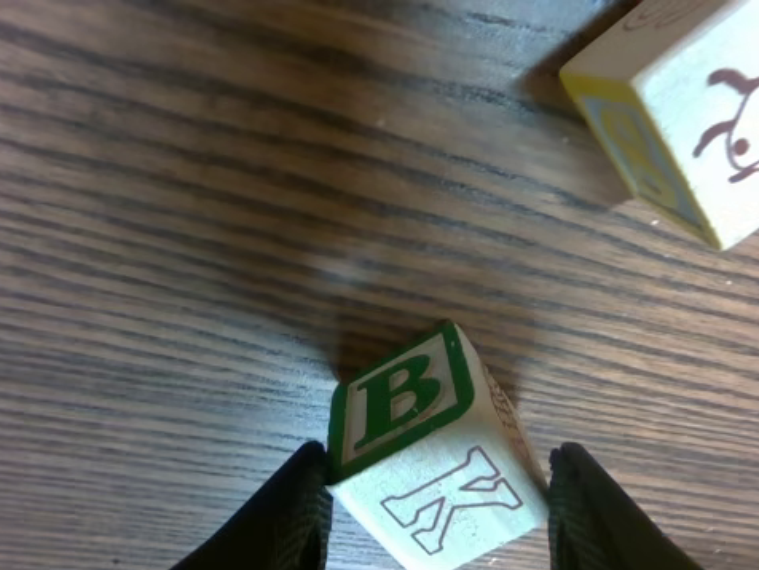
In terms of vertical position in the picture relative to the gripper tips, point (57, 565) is further down.
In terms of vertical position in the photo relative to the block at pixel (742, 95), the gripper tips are further down.
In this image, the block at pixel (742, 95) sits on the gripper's right.
